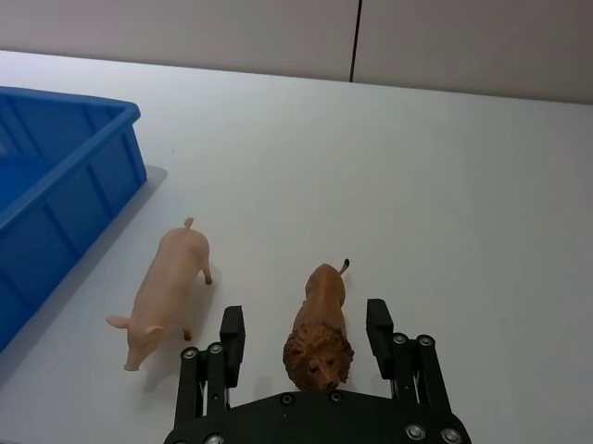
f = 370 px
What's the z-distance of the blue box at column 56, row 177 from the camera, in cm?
23.6
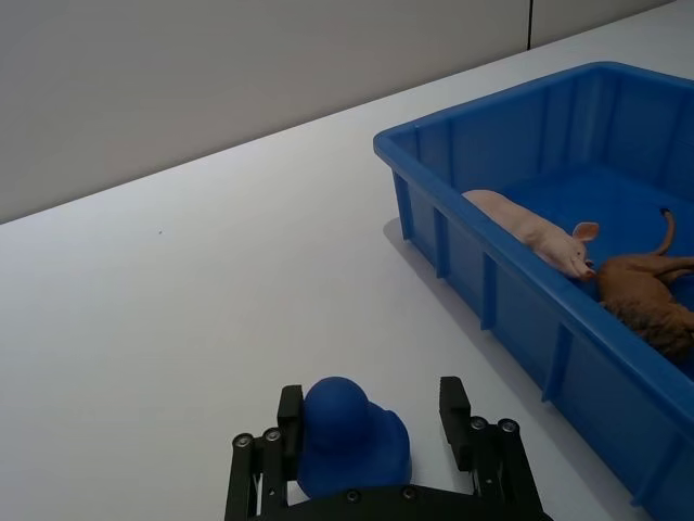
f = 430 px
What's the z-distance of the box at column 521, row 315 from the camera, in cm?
17.7
